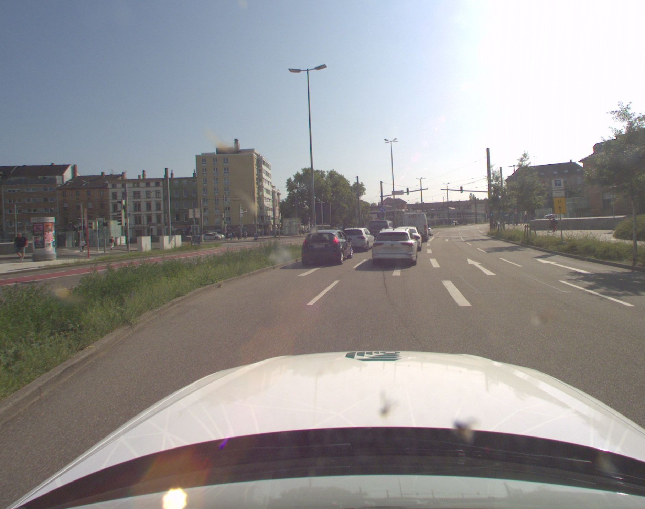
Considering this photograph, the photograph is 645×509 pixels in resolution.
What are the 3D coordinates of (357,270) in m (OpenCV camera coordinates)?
(1.27, 0.55, 11.62)

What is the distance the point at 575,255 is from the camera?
12.9m

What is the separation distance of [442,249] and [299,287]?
1352 cm

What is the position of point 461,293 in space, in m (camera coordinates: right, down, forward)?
(3.09, 0.86, 7.13)

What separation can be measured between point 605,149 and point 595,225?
94.9ft

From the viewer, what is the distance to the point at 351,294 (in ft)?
25.3

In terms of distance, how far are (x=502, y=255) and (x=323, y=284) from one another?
10196 millimetres

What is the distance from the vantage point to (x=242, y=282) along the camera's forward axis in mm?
10066

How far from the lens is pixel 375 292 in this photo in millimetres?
7627

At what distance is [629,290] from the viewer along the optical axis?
6.55 metres

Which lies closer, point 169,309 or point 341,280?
point 169,309

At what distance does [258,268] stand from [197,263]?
1.95 metres

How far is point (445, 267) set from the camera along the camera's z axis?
456 inches

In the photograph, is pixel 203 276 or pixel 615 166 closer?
pixel 203 276

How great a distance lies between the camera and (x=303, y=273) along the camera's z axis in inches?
456

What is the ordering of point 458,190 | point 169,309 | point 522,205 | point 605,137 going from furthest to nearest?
1. point 458,190
2. point 522,205
3. point 605,137
4. point 169,309

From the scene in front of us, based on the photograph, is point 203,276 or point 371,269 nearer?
point 203,276

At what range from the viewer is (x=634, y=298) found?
19.3 feet

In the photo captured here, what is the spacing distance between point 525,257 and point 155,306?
1411cm

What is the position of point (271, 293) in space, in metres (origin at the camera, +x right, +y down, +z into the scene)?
(-1.13, 0.87, 8.12)

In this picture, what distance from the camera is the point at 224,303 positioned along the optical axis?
7169 mm

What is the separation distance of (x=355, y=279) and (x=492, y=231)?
1238 inches

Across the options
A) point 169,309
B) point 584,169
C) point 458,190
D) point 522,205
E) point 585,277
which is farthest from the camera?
point 458,190
